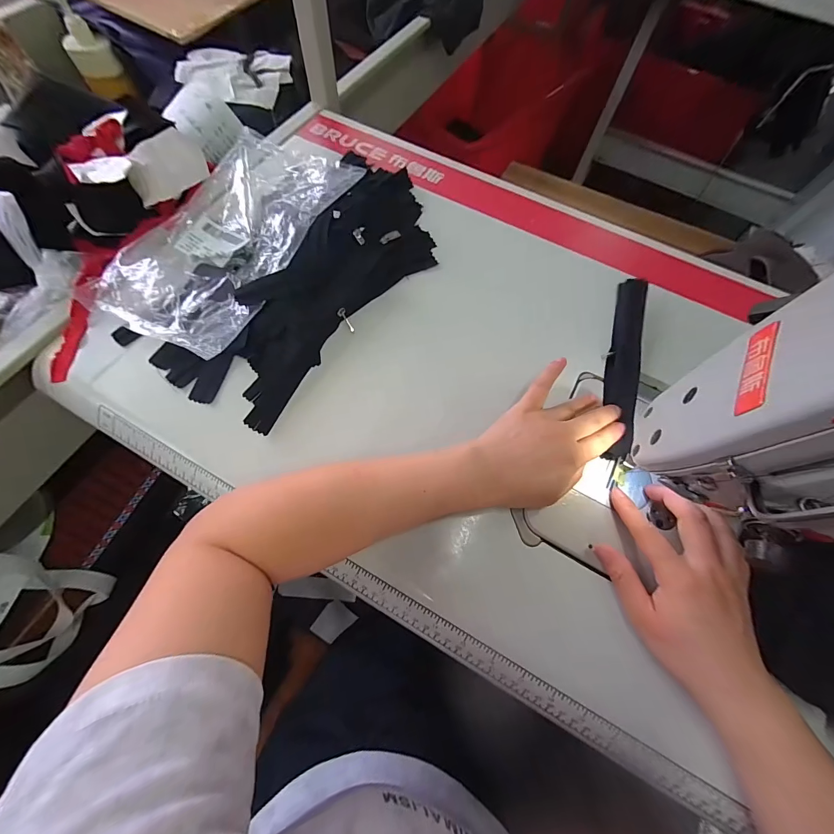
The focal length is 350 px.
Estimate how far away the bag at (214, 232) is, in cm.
40.7
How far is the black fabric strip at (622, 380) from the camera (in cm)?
36.9
